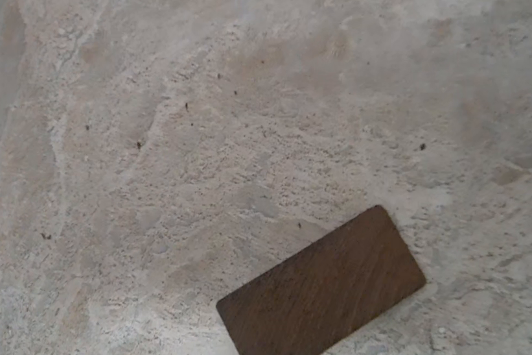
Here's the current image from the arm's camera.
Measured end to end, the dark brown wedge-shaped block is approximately 2.8 inches.
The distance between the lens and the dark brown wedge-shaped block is 6.3 inches.
